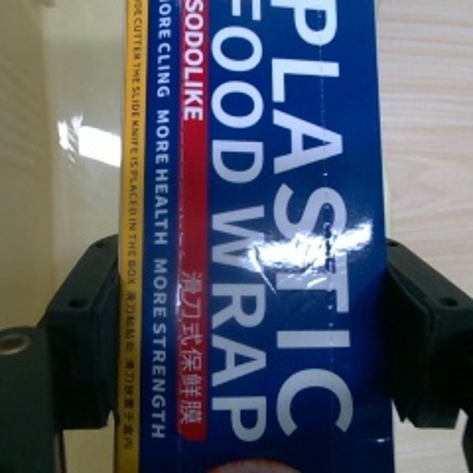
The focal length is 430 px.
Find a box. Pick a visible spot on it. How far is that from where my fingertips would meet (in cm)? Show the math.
Where the fingertips would meet: pixel (238, 261), depth ≈ 11.2 cm
Box: pixel (253, 395), depth ≈ 8.4 cm
Forward = object depth - fingertip depth = 8.4 - 11.2 = -2.8 cm
Right of the fingertips ≈ 0.0 cm
Down from the fingertips ≈ 2.5 cm
Distance = √(forward² + right² + down²) = √((-2.8)² + 0.0² + 2.5²) = 3.8 cm
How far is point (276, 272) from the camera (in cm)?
8.8
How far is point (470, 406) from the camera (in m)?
0.073
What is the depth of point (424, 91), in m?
0.328
